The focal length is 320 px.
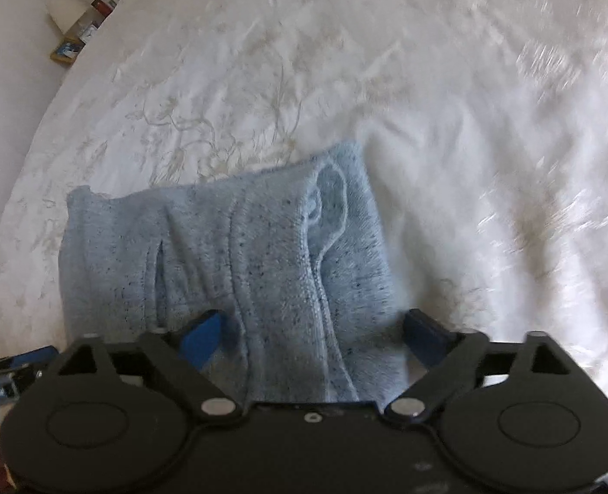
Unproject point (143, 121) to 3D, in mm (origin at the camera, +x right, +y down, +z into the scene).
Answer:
(-209, -162, 360)

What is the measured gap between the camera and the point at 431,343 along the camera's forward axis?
4.16 inches

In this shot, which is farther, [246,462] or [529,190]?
[529,190]

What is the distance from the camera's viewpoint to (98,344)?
0.078 m

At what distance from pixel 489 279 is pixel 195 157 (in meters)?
0.256

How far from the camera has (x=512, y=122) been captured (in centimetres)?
16.2

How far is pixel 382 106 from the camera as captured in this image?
0.676ft

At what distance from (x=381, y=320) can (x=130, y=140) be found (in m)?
0.378

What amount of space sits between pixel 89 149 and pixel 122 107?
8.7 centimetres

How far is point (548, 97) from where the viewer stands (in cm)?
15.1

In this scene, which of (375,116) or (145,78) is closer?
(375,116)

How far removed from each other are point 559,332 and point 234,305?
16.5 cm

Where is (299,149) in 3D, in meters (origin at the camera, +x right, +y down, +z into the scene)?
(-0.003, -0.069, 0.224)

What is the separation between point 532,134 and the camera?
0.154 meters

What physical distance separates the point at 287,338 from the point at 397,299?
5.6 cm

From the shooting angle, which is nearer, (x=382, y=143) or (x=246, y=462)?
(x=246, y=462)

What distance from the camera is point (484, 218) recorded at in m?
0.160

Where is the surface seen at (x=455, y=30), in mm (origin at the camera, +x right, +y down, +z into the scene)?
(120, -174, 195)

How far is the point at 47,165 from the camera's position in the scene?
50.7 cm

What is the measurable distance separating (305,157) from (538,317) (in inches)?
6.95

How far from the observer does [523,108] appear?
159 mm

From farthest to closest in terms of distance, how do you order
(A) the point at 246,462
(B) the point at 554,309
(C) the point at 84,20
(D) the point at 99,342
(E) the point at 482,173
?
(C) the point at 84,20 > (E) the point at 482,173 > (B) the point at 554,309 > (D) the point at 99,342 > (A) the point at 246,462

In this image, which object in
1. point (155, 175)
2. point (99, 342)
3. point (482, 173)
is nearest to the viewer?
point (99, 342)
